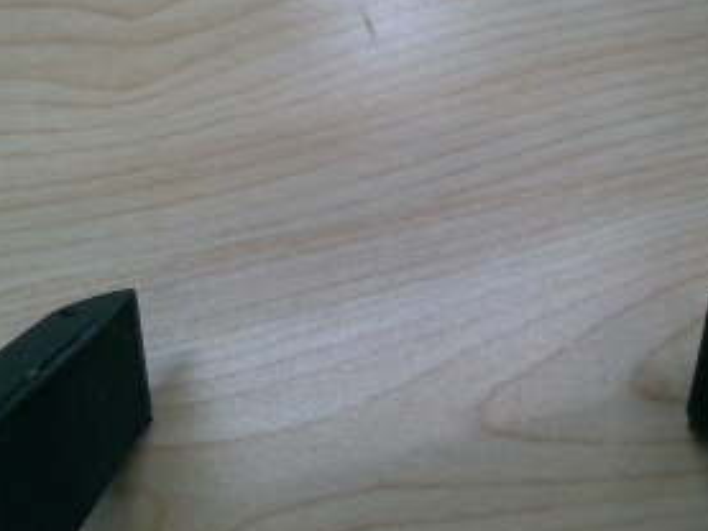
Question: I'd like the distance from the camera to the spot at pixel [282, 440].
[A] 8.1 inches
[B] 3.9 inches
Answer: B

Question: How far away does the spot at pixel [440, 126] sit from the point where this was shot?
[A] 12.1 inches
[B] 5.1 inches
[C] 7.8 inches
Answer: B

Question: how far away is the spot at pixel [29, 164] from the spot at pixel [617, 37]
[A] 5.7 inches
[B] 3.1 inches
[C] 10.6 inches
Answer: A

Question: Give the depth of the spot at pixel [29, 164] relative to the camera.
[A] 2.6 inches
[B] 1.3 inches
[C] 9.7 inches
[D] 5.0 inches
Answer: D

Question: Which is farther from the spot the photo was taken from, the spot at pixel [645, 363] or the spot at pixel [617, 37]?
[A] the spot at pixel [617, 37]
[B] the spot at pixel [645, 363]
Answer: A

